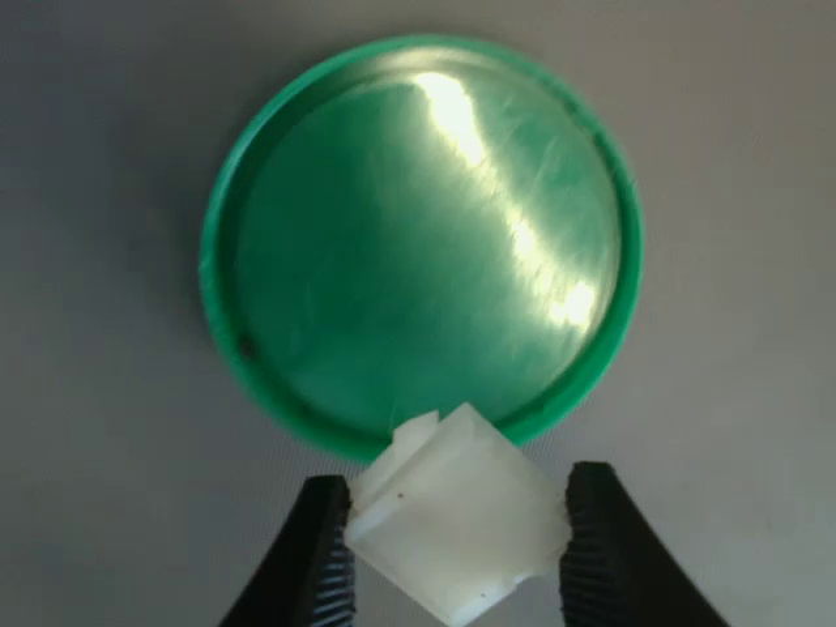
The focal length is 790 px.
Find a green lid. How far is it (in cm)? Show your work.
Pixel: (418, 234)
Edges: (201, 271), (640, 218)
Span in the image = √((640 − 201)² + (271 − 218)²) = 442 px
Real span ≈ 8.8 cm
Depth = focal length × real span ÷ span in the image = 790 × 8.8 ÷ 442 = 15.7 cm
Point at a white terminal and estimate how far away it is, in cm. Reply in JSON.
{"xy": [457, 516], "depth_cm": 11.6}
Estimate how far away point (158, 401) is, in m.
0.170
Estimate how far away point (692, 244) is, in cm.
16.9
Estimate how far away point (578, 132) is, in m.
0.155
